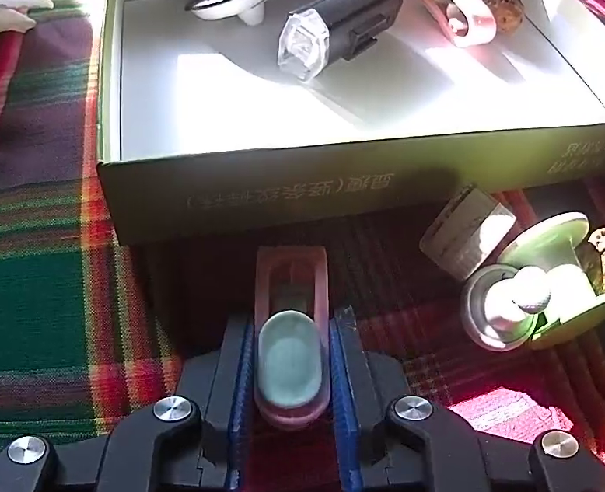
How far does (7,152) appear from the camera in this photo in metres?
0.149

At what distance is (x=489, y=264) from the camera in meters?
0.142

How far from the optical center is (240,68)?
18.4 cm

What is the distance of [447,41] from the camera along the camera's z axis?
219mm

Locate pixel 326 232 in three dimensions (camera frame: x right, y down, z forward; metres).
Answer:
(0.008, -0.004, 0.152)

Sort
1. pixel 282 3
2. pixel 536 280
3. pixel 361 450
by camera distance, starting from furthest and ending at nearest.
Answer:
pixel 282 3 → pixel 536 280 → pixel 361 450

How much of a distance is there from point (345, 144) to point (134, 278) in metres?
0.071

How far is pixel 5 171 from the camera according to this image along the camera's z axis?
145 millimetres

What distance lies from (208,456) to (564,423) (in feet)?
0.369

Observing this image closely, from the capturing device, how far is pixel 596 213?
17.5 cm

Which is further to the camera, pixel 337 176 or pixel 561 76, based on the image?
pixel 561 76

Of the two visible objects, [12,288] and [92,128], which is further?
[92,128]

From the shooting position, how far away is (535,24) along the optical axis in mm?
246

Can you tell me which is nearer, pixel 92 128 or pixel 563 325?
pixel 563 325

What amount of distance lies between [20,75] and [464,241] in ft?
0.609

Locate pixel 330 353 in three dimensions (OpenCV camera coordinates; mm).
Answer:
(7, 25, 108)

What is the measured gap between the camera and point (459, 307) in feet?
0.474

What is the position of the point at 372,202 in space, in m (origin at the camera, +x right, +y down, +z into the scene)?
(0.021, -0.013, 0.147)

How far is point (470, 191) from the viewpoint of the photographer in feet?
0.442

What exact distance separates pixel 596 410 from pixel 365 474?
10.5 centimetres

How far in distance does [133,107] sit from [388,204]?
98 mm

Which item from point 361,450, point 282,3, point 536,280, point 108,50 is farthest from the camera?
point 282,3

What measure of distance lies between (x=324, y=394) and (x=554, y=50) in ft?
0.791
